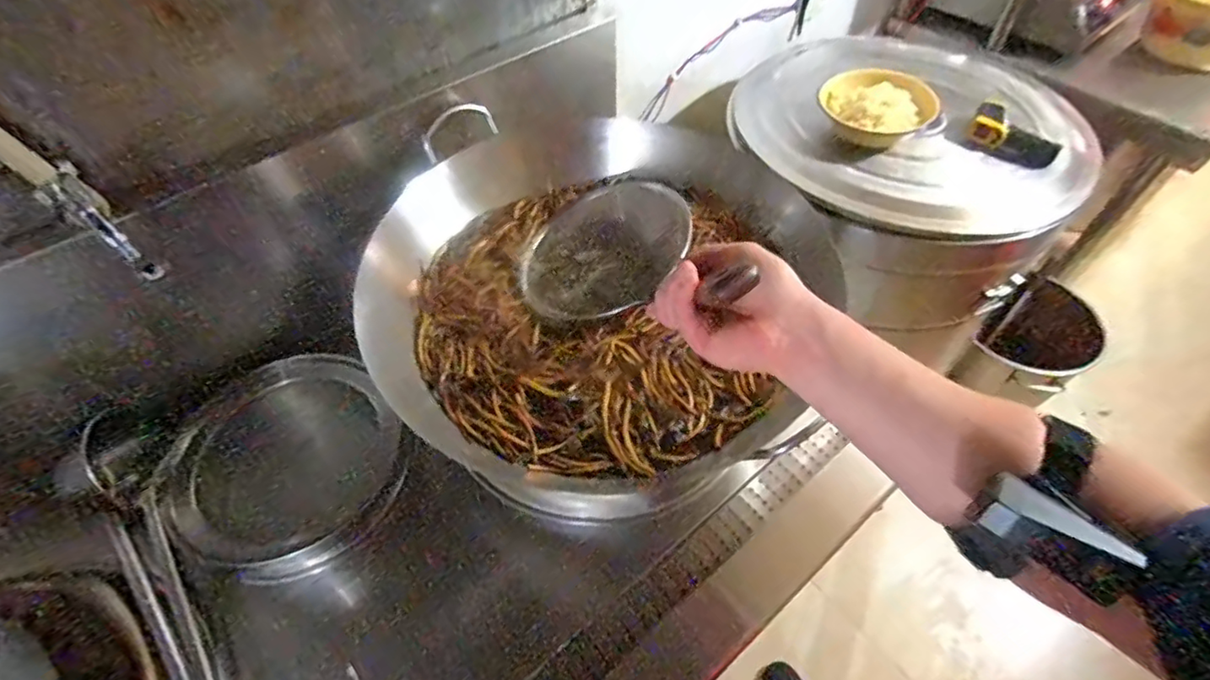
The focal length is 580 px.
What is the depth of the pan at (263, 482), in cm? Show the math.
Edges: (172, 539), (384, 399)
True span ~ 35.2 cm
Span in the image = sqrt((384 - 172)**2 + (539 - 399)**2) = 254 px
Depth = focal length * true span / span in the image = 580 * 35.2 / 254 = 80.4 cm
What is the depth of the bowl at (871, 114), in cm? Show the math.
Edges: (818, 105), (940, 105)
True span ~ 20.5 cm
Span in the image = 940 - 818 = 122 px
Depth = focal length * true span / span in the image = 580 * 20.5 / 122 = 97.5 cm
